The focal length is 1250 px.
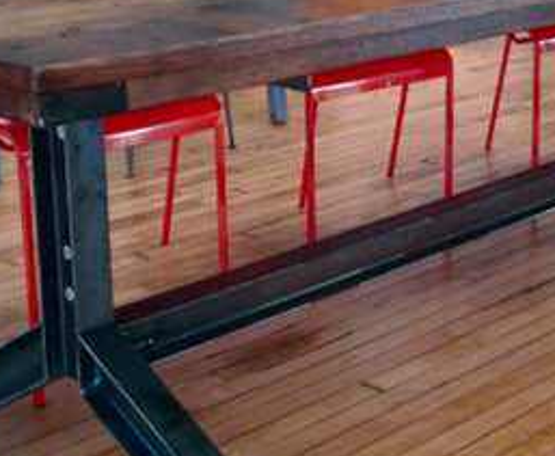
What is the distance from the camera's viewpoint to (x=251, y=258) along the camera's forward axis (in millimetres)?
2791

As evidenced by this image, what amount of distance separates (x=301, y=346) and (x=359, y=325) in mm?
149

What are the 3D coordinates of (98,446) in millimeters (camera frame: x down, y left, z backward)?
(341, 279, -2018)

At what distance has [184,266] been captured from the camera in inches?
109

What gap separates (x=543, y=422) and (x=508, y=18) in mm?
809

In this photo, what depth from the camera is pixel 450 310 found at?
2.51 meters

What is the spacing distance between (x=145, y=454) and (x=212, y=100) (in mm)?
878

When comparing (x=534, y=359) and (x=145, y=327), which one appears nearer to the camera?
(x=145, y=327)

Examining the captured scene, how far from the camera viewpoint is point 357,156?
3.61 m

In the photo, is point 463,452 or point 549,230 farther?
point 549,230

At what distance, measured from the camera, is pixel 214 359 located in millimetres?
2324

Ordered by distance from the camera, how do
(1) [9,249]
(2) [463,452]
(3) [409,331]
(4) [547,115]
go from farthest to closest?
(4) [547,115] → (1) [9,249] → (3) [409,331] → (2) [463,452]

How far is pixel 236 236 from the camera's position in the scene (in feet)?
9.66

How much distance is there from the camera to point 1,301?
2606mm

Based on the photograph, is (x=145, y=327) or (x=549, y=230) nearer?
(x=145, y=327)

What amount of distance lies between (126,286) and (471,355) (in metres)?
0.78

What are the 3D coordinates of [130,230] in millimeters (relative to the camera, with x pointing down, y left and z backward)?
(4, 348, -3023)

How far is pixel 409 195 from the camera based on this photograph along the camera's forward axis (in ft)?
10.5

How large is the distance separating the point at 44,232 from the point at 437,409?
793 millimetres

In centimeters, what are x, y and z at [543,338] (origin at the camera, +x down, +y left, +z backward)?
(21, -50, -236)

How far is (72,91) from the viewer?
1079 millimetres

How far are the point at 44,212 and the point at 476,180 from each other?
1910 mm

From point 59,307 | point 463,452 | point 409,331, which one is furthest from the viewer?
point 409,331
